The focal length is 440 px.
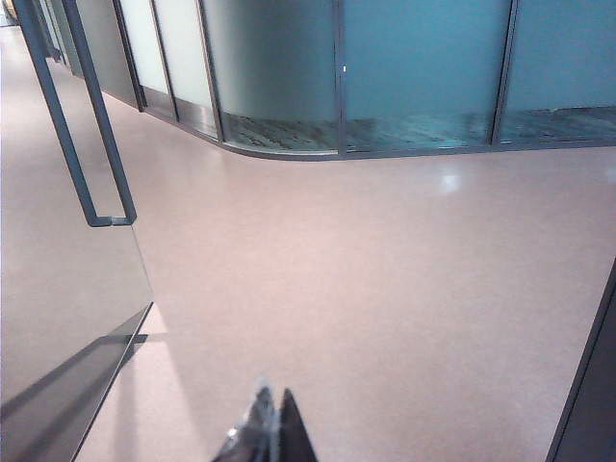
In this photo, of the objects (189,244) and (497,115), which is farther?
(497,115)

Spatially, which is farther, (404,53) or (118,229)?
(404,53)

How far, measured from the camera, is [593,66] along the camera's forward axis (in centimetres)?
247.9

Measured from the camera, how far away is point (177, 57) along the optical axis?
297.0cm

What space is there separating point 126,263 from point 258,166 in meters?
1.39

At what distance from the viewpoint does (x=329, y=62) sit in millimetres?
2483

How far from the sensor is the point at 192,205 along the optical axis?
219.8cm

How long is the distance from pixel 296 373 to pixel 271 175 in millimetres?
1491

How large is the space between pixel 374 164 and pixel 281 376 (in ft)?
5.45

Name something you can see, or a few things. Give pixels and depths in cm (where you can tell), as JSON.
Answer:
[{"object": "pink floor", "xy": [366, 289], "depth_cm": 153.8}, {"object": "glass door", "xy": [58, 317]}]

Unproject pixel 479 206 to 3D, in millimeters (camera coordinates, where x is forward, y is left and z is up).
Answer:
(2049, -766, 120)

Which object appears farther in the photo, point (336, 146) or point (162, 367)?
point (336, 146)

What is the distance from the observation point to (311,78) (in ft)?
8.33

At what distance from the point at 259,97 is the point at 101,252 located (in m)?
1.70

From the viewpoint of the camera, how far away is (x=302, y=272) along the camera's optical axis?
1.64m

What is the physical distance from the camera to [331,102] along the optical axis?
2600 mm

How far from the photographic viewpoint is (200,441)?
104.2cm

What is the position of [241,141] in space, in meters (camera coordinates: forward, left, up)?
(2.839, 0.488, 0.593)
